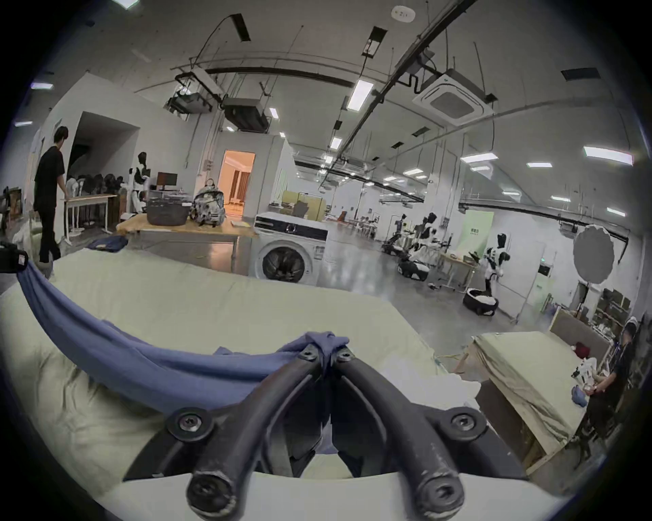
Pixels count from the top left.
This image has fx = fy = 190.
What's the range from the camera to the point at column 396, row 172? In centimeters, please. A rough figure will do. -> 746 cm.
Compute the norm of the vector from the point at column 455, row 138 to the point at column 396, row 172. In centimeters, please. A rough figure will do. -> 302 cm.
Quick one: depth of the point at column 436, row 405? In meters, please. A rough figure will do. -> 0.38 m.
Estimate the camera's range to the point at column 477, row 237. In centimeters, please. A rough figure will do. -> 378 cm.
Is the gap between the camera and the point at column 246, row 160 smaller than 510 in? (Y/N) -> Y.
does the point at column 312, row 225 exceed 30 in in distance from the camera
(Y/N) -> Y.
